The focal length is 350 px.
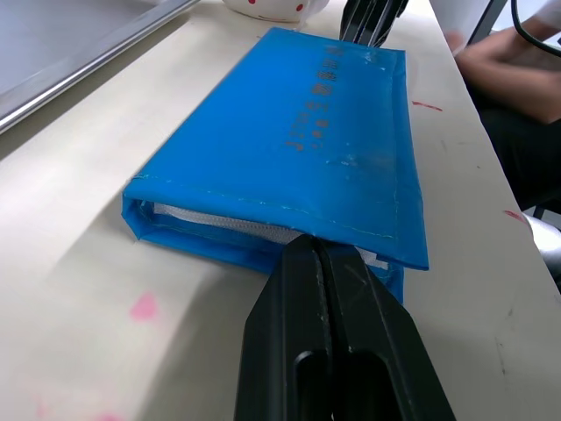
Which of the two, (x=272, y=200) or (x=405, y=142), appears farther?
(x=405, y=142)

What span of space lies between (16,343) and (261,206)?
68mm

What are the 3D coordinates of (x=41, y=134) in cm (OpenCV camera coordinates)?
(-9.6, -3.0, 13.6)

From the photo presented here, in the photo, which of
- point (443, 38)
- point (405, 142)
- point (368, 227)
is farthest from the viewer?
point (443, 38)

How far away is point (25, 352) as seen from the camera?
8.1cm

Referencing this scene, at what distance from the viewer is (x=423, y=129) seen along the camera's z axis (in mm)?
201

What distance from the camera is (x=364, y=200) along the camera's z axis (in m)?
0.101

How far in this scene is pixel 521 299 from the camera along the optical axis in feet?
0.409

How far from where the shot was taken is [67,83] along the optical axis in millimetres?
129

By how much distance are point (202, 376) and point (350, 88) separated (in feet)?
0.438

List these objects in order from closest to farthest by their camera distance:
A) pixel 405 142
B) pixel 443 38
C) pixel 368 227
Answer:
pixel 368 227 < pixel 405 142 < pixel 443 38

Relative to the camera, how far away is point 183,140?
108mm

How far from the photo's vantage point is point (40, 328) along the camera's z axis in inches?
3.39

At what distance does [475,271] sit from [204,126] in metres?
0.113

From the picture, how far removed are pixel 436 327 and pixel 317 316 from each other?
69 millimetres

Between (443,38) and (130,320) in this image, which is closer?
(130,320)

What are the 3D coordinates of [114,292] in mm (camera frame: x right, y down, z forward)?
(-47, 23, 96)

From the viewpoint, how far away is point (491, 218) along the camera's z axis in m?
0.154

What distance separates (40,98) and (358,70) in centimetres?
14.0

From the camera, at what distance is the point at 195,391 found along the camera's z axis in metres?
0.081

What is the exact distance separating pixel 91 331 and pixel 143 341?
0.013 metres

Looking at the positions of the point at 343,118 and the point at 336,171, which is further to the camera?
the point at 343,118

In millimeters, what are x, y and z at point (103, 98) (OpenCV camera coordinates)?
(-84, -53, 161)
